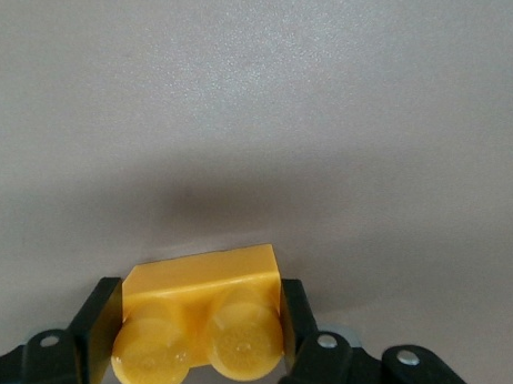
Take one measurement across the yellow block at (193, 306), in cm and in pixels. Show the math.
Actual size ≈ 4.3 cm
Edges: (186, 256), (203, 364)
Size in the image = √((203 - 186)² + (364 - 256)²) = 109 px
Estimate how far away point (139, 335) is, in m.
0.136
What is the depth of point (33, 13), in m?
0.188
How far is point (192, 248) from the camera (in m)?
0.190
